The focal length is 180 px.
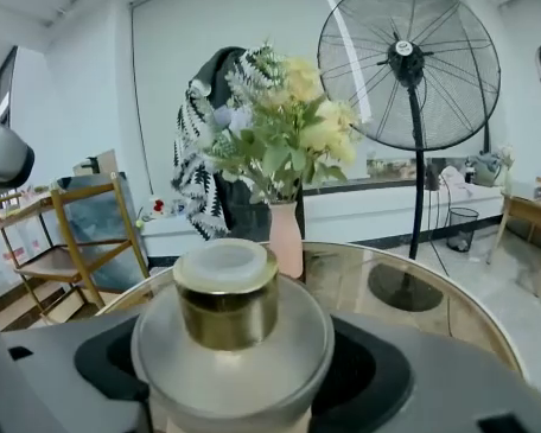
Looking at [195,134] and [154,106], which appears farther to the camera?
[154,106]

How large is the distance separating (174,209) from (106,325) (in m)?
1.302

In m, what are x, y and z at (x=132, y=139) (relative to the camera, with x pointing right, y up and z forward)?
(-1.026, 0.602, 1.044)

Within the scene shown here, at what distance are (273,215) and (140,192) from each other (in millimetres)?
1304

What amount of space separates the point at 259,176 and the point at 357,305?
0.815 ft

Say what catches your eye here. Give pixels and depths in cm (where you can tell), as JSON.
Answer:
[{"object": "glass-topped table", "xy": [425, 294]}, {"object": "container", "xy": [231, 323], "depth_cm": 5.8}, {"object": "standing fan", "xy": [407, 58]}]

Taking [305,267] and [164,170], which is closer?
[305,267]

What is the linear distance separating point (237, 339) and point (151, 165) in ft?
5.047

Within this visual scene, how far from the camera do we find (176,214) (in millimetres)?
1194

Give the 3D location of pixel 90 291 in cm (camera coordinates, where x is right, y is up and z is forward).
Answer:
(-47.2, -20.8, 31.3)

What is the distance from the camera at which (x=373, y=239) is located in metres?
1.176

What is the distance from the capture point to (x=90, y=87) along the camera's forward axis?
79.4 centimetres

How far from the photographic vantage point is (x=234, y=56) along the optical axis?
0.572m

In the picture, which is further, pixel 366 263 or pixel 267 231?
pixel 267 231

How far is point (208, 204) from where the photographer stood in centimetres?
61.9

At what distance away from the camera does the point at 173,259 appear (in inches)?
47.13

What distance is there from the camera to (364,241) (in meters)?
1.179

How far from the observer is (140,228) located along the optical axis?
3.633 ft
